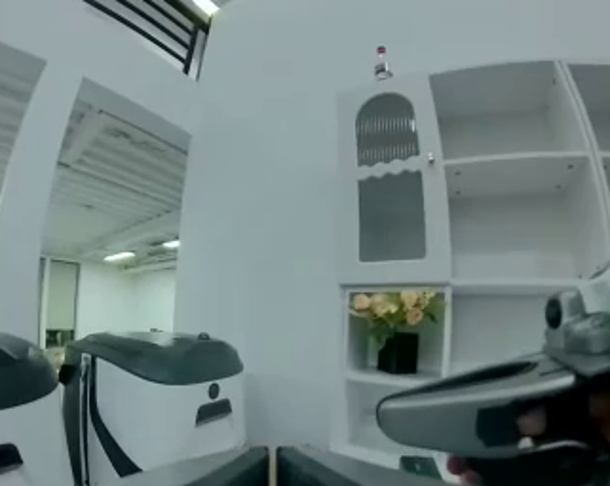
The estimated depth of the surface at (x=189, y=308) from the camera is 1.5 m.
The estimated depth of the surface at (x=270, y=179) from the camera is 1.4 m.
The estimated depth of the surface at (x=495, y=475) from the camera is 0.1 m.
